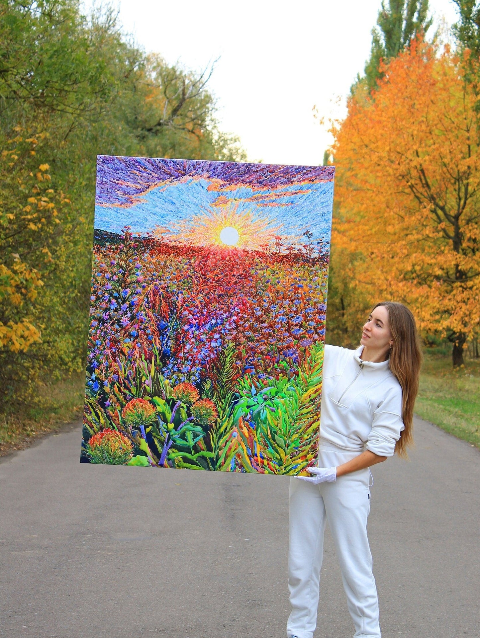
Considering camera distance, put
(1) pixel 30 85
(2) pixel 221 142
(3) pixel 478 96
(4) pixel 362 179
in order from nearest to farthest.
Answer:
(1) pixel 30 85
(3) pixel 478 96
(4) pixel 362 179
(2) pixel 221 142

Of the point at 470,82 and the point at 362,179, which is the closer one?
the point at 470,82

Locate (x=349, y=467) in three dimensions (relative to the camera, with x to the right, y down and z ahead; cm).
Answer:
(56, 75, 370)

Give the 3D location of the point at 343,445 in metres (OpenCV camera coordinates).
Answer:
(0.54, 0.66, 3.80)

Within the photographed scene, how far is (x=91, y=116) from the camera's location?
1474 cm

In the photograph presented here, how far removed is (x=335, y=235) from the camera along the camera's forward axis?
26.0 metres

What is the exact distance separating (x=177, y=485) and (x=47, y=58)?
6.40 metres

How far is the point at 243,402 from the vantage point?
3760mm

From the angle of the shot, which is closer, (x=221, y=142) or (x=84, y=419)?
(x=84, y=419)

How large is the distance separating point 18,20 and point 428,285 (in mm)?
17567

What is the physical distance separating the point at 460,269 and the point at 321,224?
2285 cm

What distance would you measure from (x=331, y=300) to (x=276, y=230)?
41956 mm

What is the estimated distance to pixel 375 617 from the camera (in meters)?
3.71

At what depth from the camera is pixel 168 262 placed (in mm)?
3775

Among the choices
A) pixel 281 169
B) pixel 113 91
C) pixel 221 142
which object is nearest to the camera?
pixel 281 169

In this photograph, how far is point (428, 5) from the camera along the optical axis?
125 ft

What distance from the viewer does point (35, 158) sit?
1274 cm

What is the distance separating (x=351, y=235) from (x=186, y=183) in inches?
859

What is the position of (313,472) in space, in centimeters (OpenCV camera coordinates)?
(37, 77, 365)

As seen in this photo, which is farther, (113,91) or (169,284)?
(113,91)

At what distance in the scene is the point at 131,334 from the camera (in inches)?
149

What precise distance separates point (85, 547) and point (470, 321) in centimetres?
1753

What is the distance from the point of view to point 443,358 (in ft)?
131
